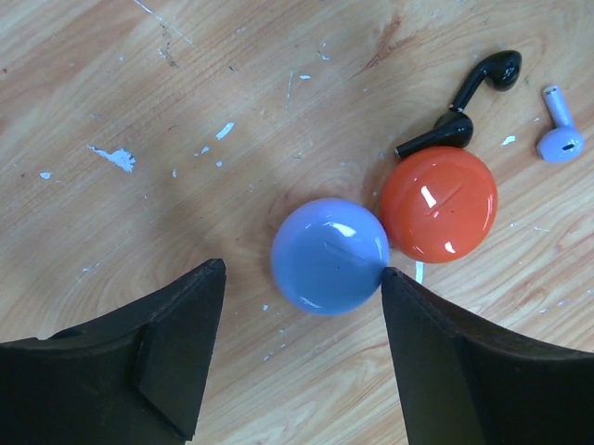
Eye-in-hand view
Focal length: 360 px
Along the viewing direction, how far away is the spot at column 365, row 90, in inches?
5.8 in.
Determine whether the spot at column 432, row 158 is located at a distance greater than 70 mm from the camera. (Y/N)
Y.
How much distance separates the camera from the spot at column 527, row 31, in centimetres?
15.2 cm.
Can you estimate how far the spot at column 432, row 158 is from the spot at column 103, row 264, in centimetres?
14.1 cm.
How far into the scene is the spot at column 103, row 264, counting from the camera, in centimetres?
14.9 cm.
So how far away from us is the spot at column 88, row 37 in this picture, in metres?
0.129 m.
